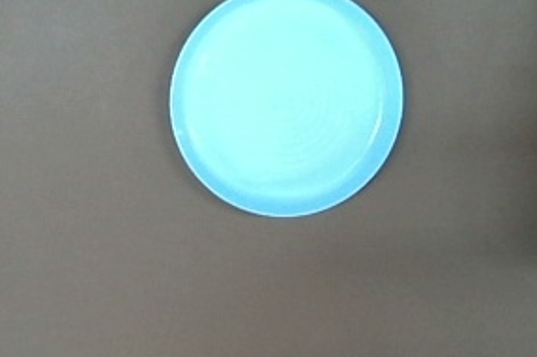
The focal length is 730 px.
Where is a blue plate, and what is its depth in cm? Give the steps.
Location: (289, 77)
Edges: (171, 99), (403, 99)
Apparent size = 403 - 171 = 232 px
Physical size ≈ 18.5 cm
Distance from the camera = focal length * physical size / apparent size = 730 * 18.5 / 232 = 58.2 cm
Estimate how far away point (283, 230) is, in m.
0.620
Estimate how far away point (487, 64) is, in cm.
58.2
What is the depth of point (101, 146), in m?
0.612
